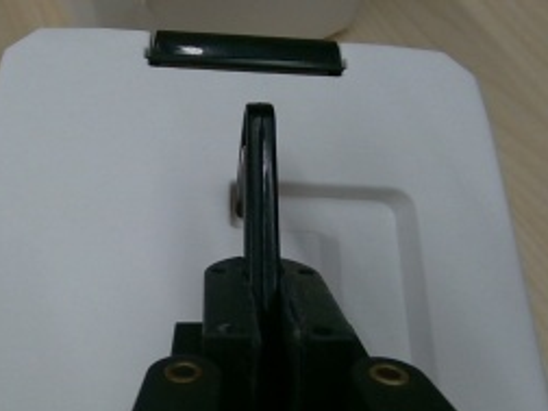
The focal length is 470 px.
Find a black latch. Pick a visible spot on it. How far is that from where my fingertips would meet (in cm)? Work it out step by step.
Where the fingertips would meet: at (247, 288), depth ≈ 11.2 cm
Black latch: at (244, 53), depth ≈ 16.5 cm
Forward = object depth − fingertip depth = 16.5 − 11.2 = 5.3 cm
Right of the fingertips ≈ 0.3 cm
Down from the fingertips ≈ -7.9 cm
Total distance = √(forward² + right² + down²) = √(5.3² + 0.3² + (-7.9)²) = 9.5 cm
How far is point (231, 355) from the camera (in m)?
0.075
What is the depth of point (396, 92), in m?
0.166
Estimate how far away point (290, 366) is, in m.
0.079
